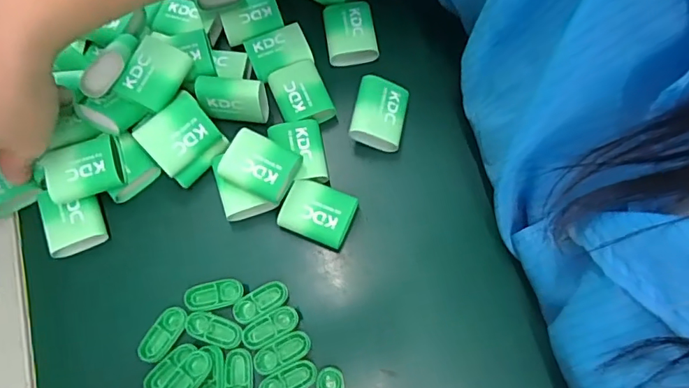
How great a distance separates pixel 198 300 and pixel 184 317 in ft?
0.041

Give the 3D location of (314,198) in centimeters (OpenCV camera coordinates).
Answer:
(-1.9, 0.3, 30.4)

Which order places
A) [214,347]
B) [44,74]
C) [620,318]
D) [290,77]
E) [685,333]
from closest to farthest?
[685,333]
[620,318]
[44,74]
[214,347]
[290,77]

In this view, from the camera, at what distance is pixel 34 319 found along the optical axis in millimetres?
302

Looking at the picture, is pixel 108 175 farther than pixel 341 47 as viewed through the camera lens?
No

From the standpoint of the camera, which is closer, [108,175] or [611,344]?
[611,344]

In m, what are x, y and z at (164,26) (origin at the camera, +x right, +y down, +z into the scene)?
(-0.127, -0.118, 0.347)

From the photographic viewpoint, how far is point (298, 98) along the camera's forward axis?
0.327 meters

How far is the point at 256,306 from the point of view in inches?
11.42

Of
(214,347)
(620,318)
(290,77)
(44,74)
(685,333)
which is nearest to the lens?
(685,333)

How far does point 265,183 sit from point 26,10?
14.2 cm

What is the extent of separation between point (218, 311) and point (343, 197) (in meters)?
0.103

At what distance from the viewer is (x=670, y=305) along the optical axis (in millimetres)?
198

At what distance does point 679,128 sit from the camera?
0.202 metres

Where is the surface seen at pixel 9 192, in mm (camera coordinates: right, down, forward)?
(-210, -1, 306)

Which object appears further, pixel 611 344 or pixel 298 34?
pixel 298 34

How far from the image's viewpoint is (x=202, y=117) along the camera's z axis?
0.303 metres

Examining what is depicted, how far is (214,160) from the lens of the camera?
12.67 inches

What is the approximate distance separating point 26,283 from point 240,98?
17.8 cm

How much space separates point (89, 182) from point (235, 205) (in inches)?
3.48

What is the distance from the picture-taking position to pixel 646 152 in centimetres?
21.6

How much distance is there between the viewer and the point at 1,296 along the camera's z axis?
0.303 metres

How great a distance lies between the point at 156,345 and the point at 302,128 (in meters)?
0.159
